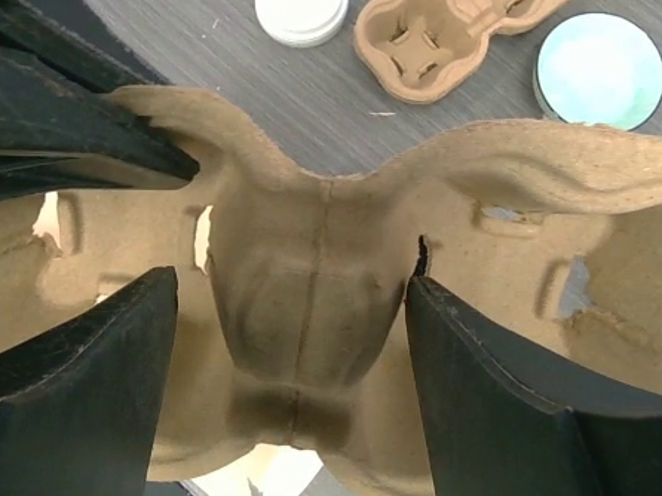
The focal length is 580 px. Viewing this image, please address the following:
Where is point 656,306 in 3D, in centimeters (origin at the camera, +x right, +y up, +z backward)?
(8.1, -1.5, -15.0)

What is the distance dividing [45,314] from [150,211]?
0.045 metres

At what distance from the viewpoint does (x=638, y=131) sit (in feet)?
1.841

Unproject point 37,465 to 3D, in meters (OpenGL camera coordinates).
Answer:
(-0.037, -0.027, -0.072)

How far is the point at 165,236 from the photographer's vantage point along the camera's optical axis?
0.540 feet

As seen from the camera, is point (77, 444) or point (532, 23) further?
point (532, 23)

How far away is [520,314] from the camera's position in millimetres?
176

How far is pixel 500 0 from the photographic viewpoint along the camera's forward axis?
55.0 centimetres

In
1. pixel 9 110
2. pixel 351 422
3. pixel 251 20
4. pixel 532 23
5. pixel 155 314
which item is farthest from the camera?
pixel 251 20

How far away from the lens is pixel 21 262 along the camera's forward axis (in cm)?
15.8

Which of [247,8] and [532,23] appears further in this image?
[247,8]

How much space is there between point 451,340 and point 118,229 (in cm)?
10.4

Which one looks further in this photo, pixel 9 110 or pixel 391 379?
pixel 391 379

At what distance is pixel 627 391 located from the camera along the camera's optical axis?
78mm

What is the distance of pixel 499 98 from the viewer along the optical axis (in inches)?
22.02

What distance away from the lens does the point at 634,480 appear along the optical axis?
0.185 ft

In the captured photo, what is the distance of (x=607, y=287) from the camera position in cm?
16.3

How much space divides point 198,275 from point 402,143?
16.30 inches

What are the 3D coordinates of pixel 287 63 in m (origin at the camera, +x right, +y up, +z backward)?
(-0.043, 0.179, -0.554)

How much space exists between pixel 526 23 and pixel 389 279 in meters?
0.455

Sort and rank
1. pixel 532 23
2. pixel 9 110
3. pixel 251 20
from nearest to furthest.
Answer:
pixel 9 110, pixel 532 23, pixel 251 20

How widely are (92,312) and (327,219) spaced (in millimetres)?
51

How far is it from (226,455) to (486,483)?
0.077m
